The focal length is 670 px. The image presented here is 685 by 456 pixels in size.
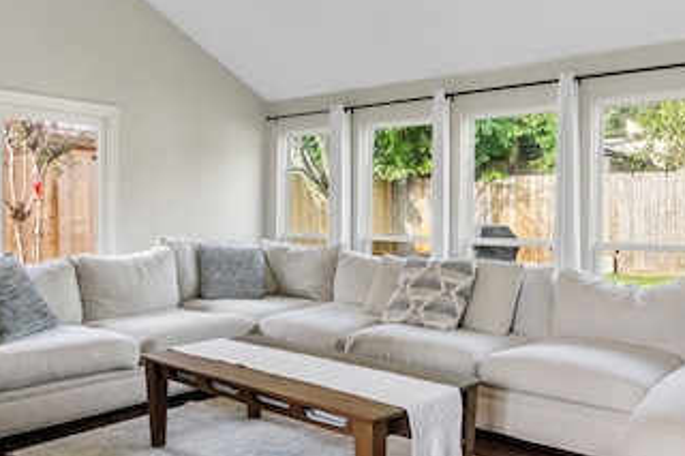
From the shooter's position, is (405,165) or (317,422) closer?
(317,422)

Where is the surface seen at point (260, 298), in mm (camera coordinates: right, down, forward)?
(-658, 562, 5343)

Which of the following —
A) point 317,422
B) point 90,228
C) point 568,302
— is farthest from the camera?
point 90,228

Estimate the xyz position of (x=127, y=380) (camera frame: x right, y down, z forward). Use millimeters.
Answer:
(-1227, 866, 3818)

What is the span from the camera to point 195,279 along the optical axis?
5262 mm

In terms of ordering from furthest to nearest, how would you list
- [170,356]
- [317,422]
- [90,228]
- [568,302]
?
[90,228] > [568,302] > [170,356] > [317,422]

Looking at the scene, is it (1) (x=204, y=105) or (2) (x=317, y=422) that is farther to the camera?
(1) (x=204, y=105)

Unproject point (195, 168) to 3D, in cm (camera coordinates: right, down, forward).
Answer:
(-133, -54, 607)

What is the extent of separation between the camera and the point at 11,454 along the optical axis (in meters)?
3.19

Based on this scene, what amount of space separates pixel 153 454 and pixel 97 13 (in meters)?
3.64

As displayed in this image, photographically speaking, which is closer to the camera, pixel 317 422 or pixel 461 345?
pixel 317 422

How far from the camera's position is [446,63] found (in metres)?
5.31

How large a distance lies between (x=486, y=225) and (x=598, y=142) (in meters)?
1.09

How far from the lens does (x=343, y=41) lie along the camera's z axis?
5414 mm

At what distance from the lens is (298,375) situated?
2.95 m

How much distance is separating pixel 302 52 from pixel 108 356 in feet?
10.3

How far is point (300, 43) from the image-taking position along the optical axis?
5615mm

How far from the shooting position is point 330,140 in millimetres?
6105

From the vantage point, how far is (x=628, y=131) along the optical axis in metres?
4.68

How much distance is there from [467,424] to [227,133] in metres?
4.22

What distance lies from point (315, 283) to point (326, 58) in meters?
1.92

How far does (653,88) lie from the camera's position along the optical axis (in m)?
4.48

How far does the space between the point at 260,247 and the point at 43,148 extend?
184 centimetres
